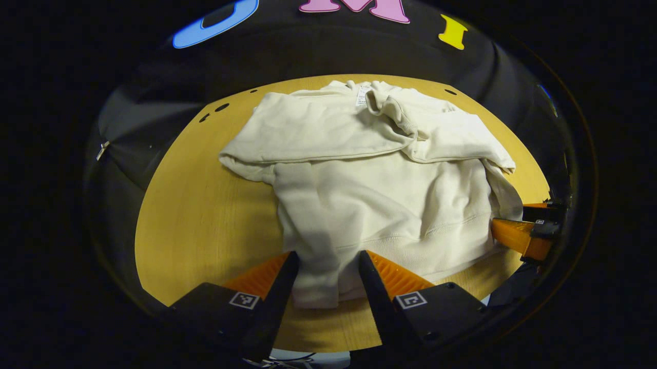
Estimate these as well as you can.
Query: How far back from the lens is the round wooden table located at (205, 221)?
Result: The depth of the round wooden table located at (205, 221) is 17 cm.
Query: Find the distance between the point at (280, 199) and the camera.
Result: From the lens, the point at (280, 199) is about 17 cm away.
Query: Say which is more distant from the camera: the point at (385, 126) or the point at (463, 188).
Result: Comparing how far the point at (385, 126) and the point at (463, 188) are from the camera, the farther is the point at (385, 126).
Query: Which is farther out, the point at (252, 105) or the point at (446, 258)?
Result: Between the point at (446, 258) and the point at (252, 105), the one that lies farther from the camera is the point at (252, 105).
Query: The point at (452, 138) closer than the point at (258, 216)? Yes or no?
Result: No
